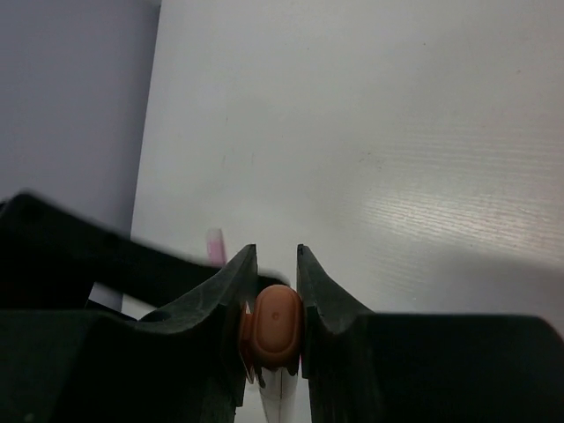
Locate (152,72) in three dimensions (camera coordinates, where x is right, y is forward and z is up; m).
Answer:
(-0.274, 0.687, 0.273)

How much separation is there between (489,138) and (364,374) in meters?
0.26

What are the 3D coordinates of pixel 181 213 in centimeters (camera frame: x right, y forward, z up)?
(-17.6, 55.9, -0.8)

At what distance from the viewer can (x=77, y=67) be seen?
654 mm

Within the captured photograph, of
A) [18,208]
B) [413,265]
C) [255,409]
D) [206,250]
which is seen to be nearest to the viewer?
[255,409]

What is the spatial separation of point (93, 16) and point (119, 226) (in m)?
0.42

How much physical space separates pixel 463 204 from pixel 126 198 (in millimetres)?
690

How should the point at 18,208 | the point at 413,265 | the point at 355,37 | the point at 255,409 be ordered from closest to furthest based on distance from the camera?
the point at 255,409
the point at 18,208
the point at 413,265
the point at 355,37

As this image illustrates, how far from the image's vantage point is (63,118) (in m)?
0.65

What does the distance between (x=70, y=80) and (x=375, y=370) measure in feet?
2.60

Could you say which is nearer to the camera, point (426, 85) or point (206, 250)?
point (426, 85)

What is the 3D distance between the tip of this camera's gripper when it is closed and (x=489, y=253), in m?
0.17

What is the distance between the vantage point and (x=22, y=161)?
616mm

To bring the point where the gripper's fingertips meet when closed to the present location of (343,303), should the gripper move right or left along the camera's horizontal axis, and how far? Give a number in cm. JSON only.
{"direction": "right", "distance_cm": 1.8}

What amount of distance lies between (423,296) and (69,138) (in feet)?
2.26

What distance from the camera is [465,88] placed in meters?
0.26

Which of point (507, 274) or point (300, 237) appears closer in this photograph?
point (507, 274)

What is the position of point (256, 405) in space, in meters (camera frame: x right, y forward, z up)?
(-0.008, 0.081, -0.046)

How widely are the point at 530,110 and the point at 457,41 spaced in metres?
0.08

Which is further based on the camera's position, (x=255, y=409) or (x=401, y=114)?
(x=401, y=114)

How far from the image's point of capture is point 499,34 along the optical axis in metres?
0.24

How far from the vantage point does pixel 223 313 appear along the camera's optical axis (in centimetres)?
7.9

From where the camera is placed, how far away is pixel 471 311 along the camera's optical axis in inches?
9.62

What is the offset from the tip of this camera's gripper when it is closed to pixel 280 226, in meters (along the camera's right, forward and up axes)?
(-0.004, 0.242, 0.000)

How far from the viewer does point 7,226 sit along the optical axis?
13.4 centimetres

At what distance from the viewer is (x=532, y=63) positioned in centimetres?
22.9

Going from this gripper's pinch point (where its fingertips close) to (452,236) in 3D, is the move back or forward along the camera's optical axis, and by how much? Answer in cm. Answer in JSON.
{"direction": "forward", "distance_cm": 10.9}
